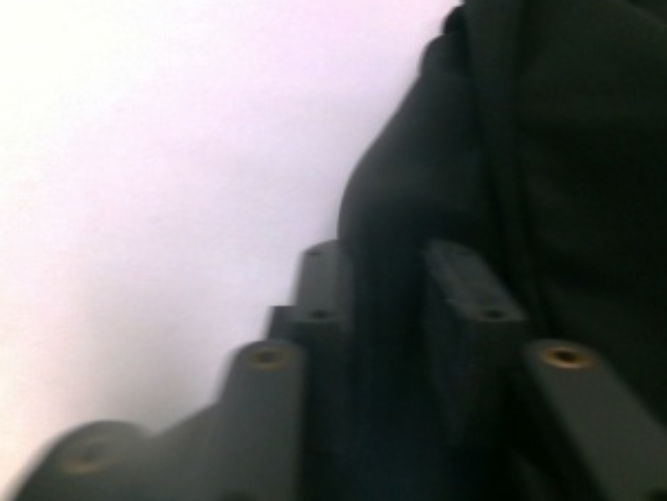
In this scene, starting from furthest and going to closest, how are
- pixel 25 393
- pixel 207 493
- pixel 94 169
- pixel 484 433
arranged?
pixel 94 169
pixel 25 393
pixel 484 433
pixel 207 493

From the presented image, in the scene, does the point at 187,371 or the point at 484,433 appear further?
the point at 187,371

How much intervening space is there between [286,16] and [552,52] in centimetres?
9.2

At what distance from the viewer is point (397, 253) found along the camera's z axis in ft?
0.344

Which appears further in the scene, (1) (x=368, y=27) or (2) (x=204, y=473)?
(1) (x=368, y=27)

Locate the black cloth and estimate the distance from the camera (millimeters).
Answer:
[395, 242], 105 millimeters

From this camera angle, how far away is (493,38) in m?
0.149

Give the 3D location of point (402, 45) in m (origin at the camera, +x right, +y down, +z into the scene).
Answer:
(0.023, -0.068, 0.158)

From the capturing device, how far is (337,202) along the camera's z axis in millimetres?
118

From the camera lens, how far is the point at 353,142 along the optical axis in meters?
0.137

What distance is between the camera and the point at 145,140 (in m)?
0.139

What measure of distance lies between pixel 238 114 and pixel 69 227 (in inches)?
2.20

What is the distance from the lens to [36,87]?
15.1cm

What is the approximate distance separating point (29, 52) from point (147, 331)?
0.114 m

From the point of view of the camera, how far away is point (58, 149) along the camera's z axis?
13.8cm

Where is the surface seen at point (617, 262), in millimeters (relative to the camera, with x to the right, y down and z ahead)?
(74, 3, 124)

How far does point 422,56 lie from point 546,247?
0.073m

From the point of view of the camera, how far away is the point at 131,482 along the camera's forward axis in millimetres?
52
